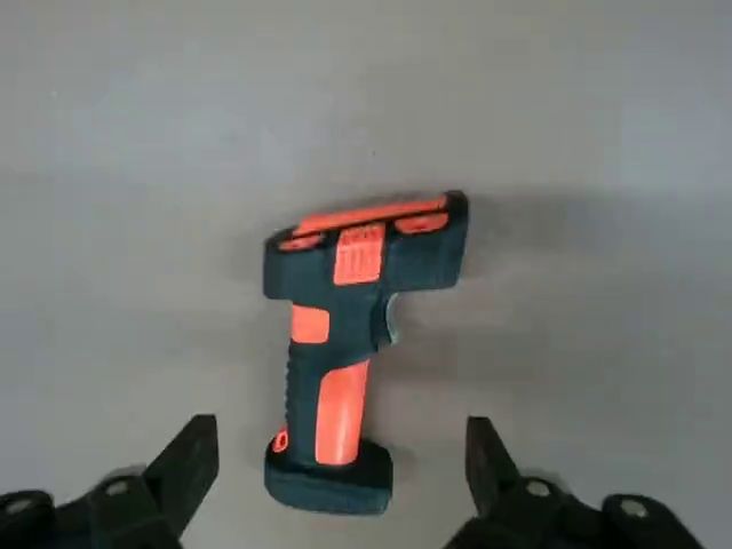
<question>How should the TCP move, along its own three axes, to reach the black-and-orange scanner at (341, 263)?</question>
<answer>Left 5 mm / up 52 mm / forward 53 mm</answer>
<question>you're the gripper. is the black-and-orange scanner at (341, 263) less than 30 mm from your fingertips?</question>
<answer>No</answer>
